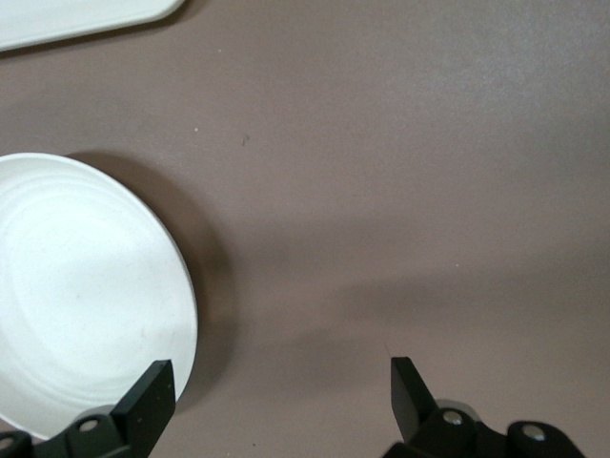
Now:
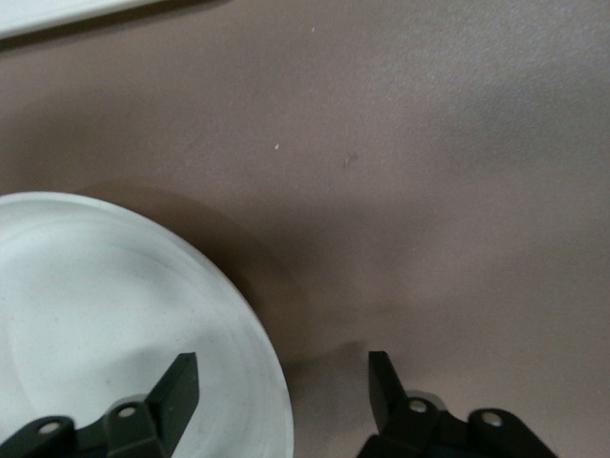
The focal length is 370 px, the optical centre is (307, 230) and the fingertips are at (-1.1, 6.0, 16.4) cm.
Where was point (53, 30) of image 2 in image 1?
[47, 44]
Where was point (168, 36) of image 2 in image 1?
[125, 51]
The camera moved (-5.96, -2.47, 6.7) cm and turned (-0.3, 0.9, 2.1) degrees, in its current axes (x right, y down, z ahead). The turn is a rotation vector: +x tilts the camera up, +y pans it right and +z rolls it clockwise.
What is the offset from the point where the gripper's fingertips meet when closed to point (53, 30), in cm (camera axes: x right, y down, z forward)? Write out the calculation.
Match in image 1: (47, 44)
Lens distortion: small, but the parallax is too slight for a reliable depth
Estimated depth ≈ 15.6 cm
Right of the camera = (x − centre x) × depth ÷ focal length = (53 − 307) × 15.6 ÷ 370 = -10.7 cm
Down from the camera = (y − centre y) × depth ÷ focal length = (30 − 230) × 15.6 ÷ 370 = -8.4 cm
From the fingertips = (right, down, depth) − fingertips = (-10.7, -8.4, 15.6) − (-1.1, 6.0, 16.4) = (-9.6, -14.4, -0.8) cm
Would closing now pinch that exact spot? no
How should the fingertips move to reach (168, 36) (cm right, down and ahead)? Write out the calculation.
Match in image 1: (125, 51)
Lens distortion: small
Corrected for the turn = (125, 51) rotated by (0.3, -0.9, -2.1) degrees = (111, 54)
Parallax in x = 111 − 168 = -57 px
Pixels from centre = 111 − 307 = -196 px
Depth = (focal length × move right − pixels from centre × move ahead) ÷ parallax = (370 × (-5.96) − (-196) × 6.7) ÷ (-57) = (-2205.2 − (-1313.2)) ÷ (-57) = -892 ÷ (-57) = 15.6 cm
Right of the camera = (x − centre x) × depth ÷ focal length = (168 − 307) × 15.6 ÷ 370 = -5.9 cm
Down from the camera = (y − centre y) × depth ÷ focal length = (36 − 230) × 15.6 ÷ 370 = -8.2 cm
From the fingertips = (right, down, depth) − fingertips = (-5.9, -8.2, 15.6) − (-1.1, 6.0, 16.4) = (-4.8, -14.2, -0.8) cm
Would closing now pinch that exact spot? no
